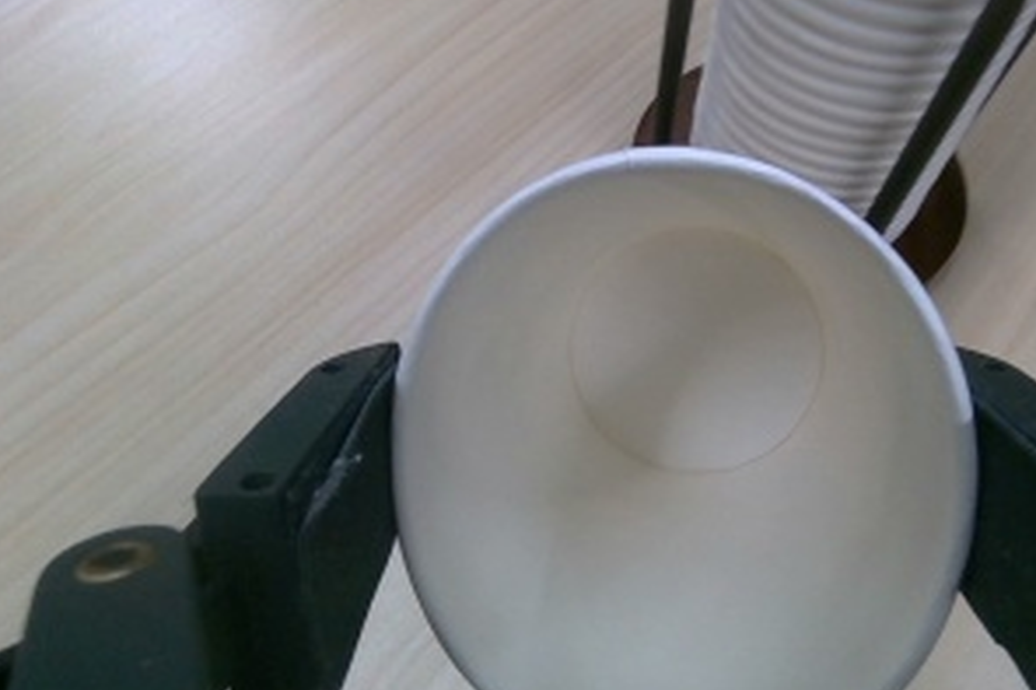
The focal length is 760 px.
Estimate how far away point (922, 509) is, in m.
0.09
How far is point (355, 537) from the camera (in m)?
0.08
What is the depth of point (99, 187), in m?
0.24
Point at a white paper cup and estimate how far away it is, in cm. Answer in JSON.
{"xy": [687, 415], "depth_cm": 12.3}
